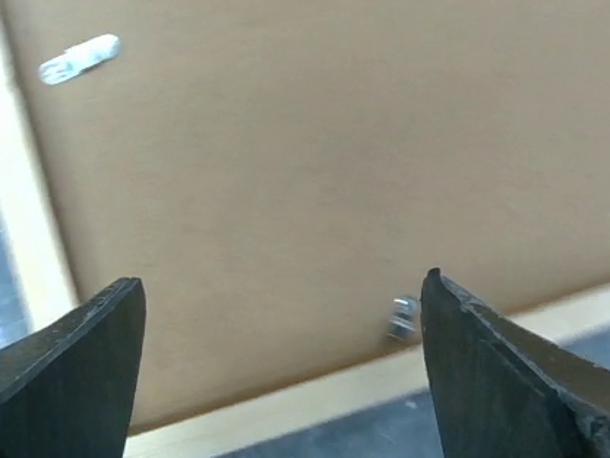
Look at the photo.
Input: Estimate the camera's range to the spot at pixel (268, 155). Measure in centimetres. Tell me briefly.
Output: It's 21.3 cm away.
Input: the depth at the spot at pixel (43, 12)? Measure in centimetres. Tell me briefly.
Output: Roughly 19.5 cm.
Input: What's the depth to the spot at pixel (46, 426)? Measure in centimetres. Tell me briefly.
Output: Approximately 8.6 cm.
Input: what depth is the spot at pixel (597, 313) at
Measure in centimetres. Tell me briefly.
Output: 23.3 cm.
